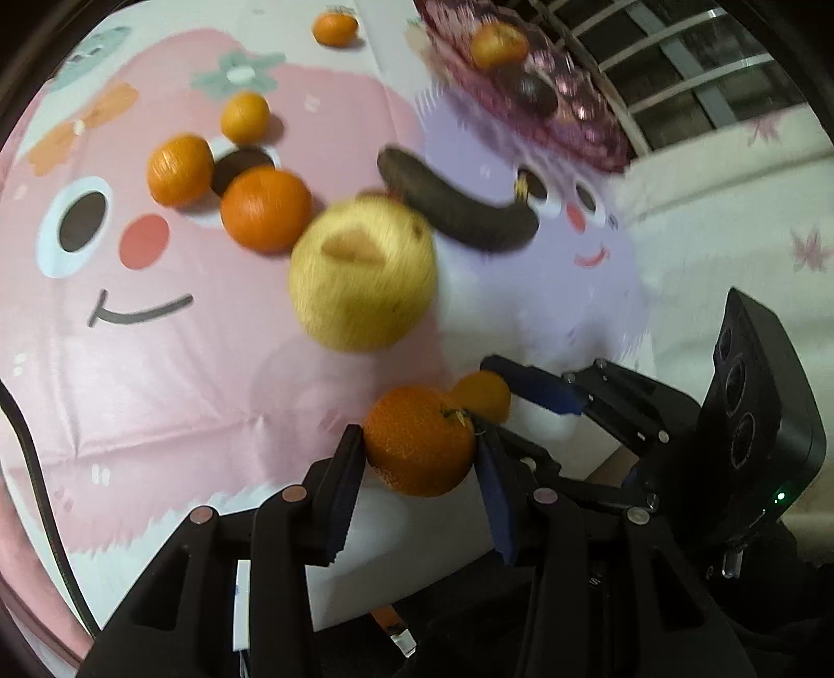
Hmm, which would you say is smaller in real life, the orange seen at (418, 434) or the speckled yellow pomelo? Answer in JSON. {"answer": "orange"}
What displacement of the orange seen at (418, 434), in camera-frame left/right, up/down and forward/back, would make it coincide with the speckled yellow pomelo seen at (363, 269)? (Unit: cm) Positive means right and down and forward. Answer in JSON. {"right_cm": -2, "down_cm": -6, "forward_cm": 1}
